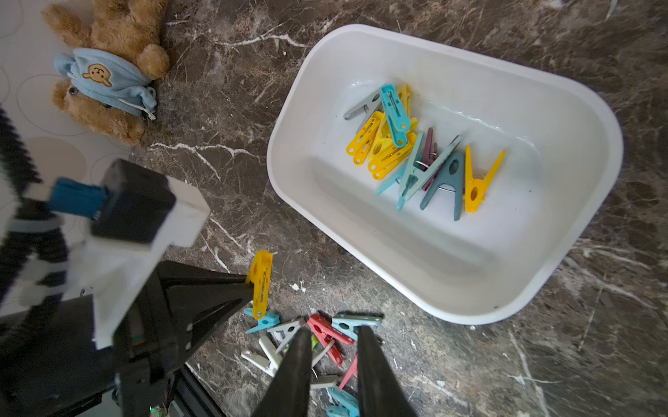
Estimate the actual length of the white storage box. (Unit: meters) Answer in a sentence. It's 0.245 m long.
Now find how far the brown teddy bear at pixel (105, 96) is from the white storage box at pixel (471, 267). (Unit: meters) Tell me briefly. Just about 0.621 m.
